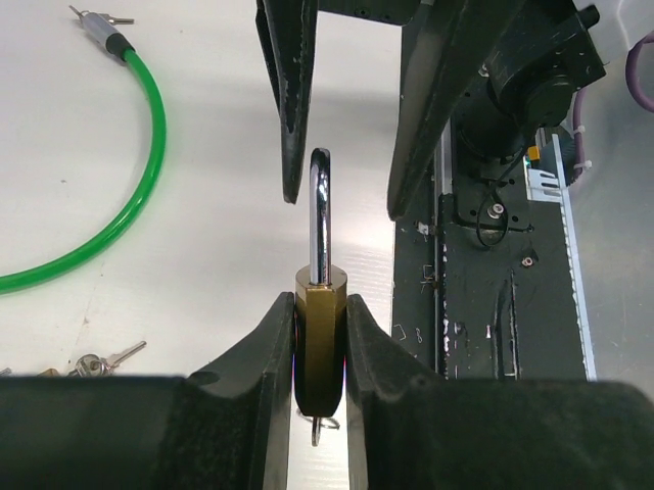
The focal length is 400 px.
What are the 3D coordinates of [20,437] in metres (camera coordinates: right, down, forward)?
(-0.025, 0.015, 0.031)

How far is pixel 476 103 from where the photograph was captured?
14.44 inches

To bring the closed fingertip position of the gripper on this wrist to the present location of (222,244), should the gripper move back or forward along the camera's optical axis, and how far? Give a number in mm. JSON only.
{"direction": "forward", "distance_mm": 186}

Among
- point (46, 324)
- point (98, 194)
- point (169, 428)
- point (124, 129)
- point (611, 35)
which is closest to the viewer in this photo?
point (169, 428)

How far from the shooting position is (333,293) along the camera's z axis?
0.116m

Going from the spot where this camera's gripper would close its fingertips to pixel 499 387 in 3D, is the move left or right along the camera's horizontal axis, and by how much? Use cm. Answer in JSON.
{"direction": "right", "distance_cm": 1.9}

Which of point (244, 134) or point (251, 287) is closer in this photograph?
point (251, 287)

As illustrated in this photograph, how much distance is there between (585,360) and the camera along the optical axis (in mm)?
326

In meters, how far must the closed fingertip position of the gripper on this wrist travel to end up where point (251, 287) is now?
0.185

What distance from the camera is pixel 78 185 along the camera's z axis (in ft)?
1.119

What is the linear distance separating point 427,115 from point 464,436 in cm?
10.4

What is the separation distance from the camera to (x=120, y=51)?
0.382m

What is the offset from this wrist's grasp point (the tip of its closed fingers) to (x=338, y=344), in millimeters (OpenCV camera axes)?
(7, 9, -31)

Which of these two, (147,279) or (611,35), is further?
(147,279)

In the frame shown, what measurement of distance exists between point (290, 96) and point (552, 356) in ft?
1.033

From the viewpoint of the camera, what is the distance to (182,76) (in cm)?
39.7

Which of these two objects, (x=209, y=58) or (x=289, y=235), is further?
(x=209, y=58)

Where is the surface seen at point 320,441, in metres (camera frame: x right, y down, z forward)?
(-0.007, 0.139, 0.287)

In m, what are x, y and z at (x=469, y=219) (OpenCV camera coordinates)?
(0.127, -0.028, 0.360)

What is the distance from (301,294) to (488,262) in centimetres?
27.8

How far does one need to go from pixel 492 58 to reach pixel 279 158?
7.74 inches

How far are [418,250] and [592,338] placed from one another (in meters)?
0.165

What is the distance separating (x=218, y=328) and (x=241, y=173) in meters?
0.142

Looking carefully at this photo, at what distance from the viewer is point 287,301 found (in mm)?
129

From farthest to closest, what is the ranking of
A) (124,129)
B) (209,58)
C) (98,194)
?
(209,58)
(124,129)
(98,194)

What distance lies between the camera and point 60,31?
402 mm

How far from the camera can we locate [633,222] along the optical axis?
386 mm
